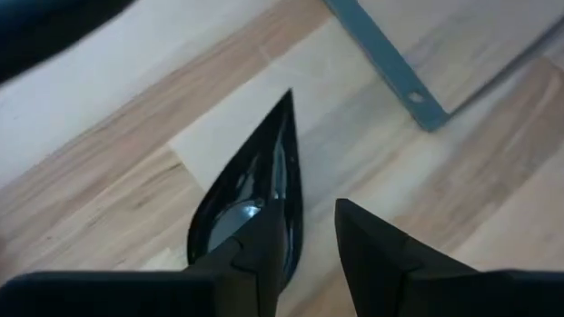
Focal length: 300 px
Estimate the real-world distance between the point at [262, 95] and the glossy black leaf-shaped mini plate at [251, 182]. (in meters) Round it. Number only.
0.05
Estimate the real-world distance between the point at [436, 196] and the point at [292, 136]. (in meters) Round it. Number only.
0.07
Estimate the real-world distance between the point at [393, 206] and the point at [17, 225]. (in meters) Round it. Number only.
0.18
